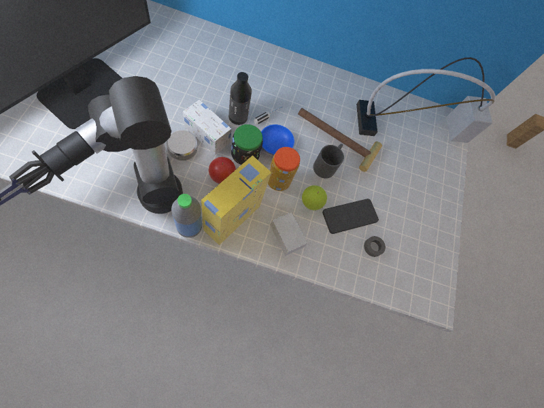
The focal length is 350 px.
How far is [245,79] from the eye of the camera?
3.064 feet

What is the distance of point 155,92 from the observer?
63.2 centimetres

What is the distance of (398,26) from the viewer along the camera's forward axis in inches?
41.07

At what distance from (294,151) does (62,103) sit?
2.234ft

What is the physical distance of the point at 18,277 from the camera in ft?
5.34

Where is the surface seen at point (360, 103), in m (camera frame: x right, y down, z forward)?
(0.291, -0.329, 1.160)

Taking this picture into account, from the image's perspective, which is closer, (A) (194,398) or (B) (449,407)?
(A) (194,398)

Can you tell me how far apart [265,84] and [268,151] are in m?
0.26

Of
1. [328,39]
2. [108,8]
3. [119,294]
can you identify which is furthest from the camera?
[119,294]

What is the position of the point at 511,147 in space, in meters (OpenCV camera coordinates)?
(1.620, -0.380, 2.395)

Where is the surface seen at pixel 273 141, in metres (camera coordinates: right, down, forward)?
(0.005, -0.191, 1.082)

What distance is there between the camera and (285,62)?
3.983 feet

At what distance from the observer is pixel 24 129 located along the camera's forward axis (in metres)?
0.97

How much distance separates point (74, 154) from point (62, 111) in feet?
1.10

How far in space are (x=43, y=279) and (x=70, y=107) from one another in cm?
101.5

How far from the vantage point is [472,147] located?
2.35m

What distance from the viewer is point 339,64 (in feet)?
4.03

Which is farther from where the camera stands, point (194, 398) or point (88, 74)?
point (194, 398)

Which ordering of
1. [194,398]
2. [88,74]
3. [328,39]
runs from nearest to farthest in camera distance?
[88,74], [328,39], [194,398]

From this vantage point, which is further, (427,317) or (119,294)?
(119,294)

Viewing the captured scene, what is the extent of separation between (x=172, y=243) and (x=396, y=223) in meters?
1.16

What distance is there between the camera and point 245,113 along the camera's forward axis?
104.7 centimetres

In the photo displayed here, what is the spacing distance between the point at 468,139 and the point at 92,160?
1.18 m
